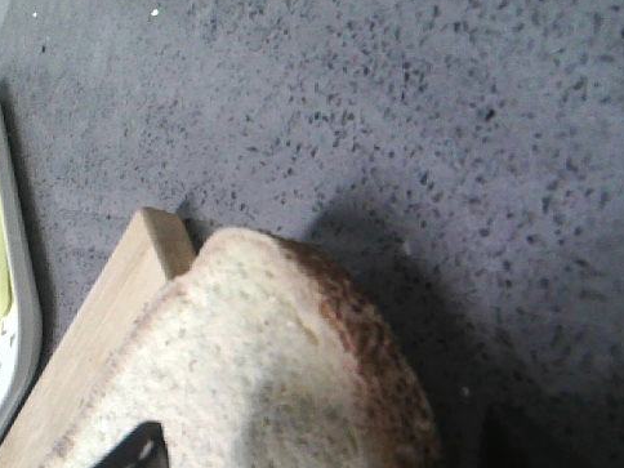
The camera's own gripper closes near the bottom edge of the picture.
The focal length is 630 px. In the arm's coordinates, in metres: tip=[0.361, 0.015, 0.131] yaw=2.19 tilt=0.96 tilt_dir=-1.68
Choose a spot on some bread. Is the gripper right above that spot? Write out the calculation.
Bread: pixel (280, 387)
Going straight down, the gripper lands at: (340, 462)
Error right in the picture ≈ -0.018 m
Error up in the picture ≈ 0.015 m
Picture right, in the arm's axes = (cos(yaw), sin(yaw)) = (cos(2.19), sin(2.19)) = (-0.580, 0.814)
Picture up, in the arm's axes = (-sin(yaw), cos(yaw)) = (-0.814, -0.580)
Move = error right × picture right + error up × picture up = -0.018 × (-0.580, 0.814) + 0.015 × (-0.814, -0.580) = (-0.002, -0.023) m
New position = tip + move = (0.361, 0.015) + (-0.002, -0.023) = (0.359, -0.008) m
Length of the move = √((-0.002)² + (-0.023)²) = 0.023 m
Lined up (within 0.02 m)? 0.023 ≥ 0.02, so no
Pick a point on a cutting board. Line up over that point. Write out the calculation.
Cutting board: pixel (155, 250)
Going straight down, the gripper lands at: (340, 462)
Error right in the picture ≈ -0.102 m
Error up in the picture ≈ 0.065 m
Picture right, in the arm's axes = (cos(yaw), sin(yaw)) = (cos(2.19), sin(2.19)) = (-0.580, 0.814)
Picture up, in the arm's axes = (-sin(yaw), cos(yaw)) = (-0.814, -0.580)
Move = error right × picture right + error up × picture up = -0.102 × (-0.580, 0.814) + 0.065 × (-0.814, -0.580) = (0.006, -0.121) m
New position = tip + move = (0.361, 0.015) + (0.006, -0.121) = (0.367, -0.106) m
Length of the move = √(0.006² + (-0.121)²) = 0.121 m
Lined up to begin with (within 0.02 m)? 0.121 ≥ 0.02, so no
